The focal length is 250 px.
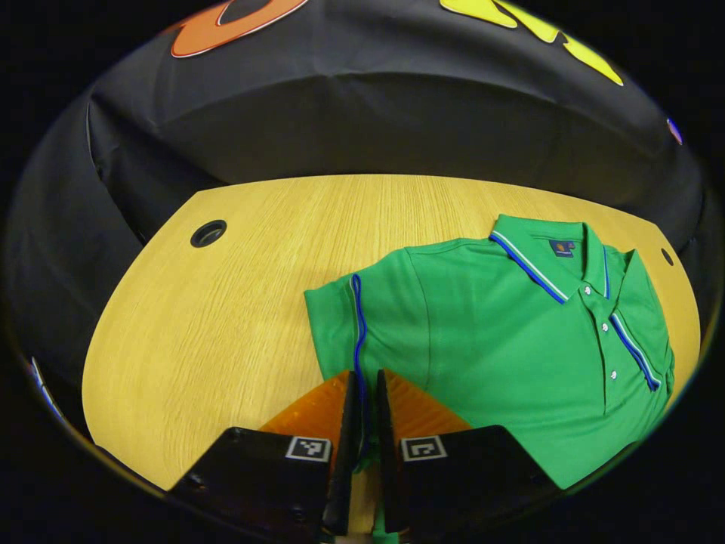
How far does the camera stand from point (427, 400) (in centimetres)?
9.8

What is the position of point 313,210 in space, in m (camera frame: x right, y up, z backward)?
(-0.055, 0.078, -0.260)

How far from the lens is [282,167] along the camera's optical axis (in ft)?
0.996

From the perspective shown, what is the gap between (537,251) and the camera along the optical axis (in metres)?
0.185

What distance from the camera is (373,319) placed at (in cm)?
16.3

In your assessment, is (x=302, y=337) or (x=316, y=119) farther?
(x=316, y=119)

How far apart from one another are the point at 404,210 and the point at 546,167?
243 mm

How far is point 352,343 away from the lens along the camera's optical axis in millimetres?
153

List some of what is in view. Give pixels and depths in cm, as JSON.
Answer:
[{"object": "green shirt", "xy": [494, 348], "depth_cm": 13.6}]

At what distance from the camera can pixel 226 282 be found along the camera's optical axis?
7.69 inches

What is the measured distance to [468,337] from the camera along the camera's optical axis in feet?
0.475

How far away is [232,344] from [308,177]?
0.266m

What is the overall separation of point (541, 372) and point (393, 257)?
156 mm

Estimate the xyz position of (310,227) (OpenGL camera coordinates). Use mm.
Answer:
(-54, 52, -239)

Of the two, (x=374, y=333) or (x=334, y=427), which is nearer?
(x=334, y=427)

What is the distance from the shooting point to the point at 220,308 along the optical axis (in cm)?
17.6

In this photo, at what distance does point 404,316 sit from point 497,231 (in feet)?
0.454

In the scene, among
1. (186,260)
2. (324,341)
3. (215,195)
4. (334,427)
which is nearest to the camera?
(334,427)
